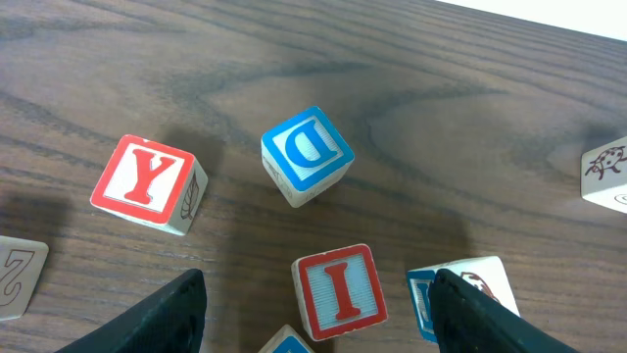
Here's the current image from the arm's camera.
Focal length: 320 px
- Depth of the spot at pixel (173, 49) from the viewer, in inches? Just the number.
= 6.7
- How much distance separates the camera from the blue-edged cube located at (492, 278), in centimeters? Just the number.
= 12.4
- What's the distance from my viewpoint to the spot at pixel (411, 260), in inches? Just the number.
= 6.0
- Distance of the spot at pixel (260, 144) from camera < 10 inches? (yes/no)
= yes
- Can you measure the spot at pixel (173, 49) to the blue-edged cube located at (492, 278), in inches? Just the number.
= 7.4
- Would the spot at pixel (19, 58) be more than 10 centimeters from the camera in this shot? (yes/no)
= yes
